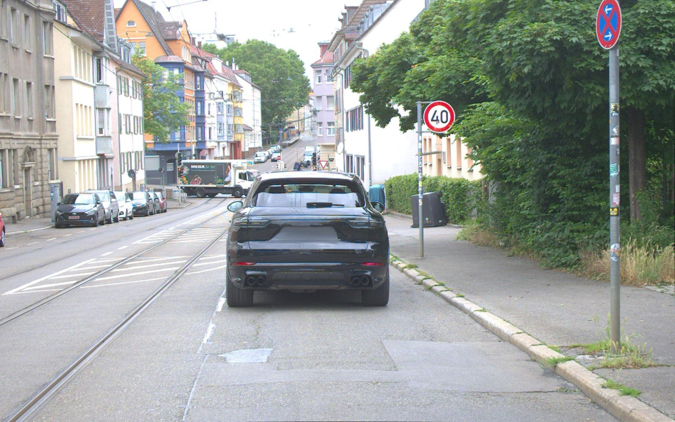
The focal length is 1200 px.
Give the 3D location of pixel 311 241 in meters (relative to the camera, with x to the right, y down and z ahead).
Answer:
(-0.27, 0.39, 13.58)

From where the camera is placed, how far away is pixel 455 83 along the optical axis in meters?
22.8

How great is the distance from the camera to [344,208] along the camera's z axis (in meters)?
13.7

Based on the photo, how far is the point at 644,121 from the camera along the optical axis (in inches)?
662

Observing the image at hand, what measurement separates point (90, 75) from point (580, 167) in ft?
181

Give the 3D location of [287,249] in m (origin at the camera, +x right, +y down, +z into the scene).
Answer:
(-0.54, 0.48, 13.51)

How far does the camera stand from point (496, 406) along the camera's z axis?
8.36 m

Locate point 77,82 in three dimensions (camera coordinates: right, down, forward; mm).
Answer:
(-14622, -7003, 68441)

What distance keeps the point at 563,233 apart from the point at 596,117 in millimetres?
2324

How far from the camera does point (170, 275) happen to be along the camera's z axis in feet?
65.6

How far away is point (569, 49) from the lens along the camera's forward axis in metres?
15.4

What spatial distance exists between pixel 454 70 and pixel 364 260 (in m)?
10.1

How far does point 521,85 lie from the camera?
17.2 m

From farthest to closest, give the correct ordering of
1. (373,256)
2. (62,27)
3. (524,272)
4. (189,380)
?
1. (62,27)
2. (524,272)
3. (373,256)
4. (189,380)

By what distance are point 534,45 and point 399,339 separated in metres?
4.89

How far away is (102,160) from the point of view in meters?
75.9

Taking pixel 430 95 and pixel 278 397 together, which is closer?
pixel 278 397

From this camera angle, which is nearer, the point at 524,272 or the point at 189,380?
the point at 189,380

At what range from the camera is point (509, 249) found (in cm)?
2390

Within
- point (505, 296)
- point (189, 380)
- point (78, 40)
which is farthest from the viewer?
point (78, 40)

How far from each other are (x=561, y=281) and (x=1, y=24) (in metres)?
38.5

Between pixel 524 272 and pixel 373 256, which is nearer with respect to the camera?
pixel 373 256

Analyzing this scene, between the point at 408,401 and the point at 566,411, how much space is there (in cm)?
109
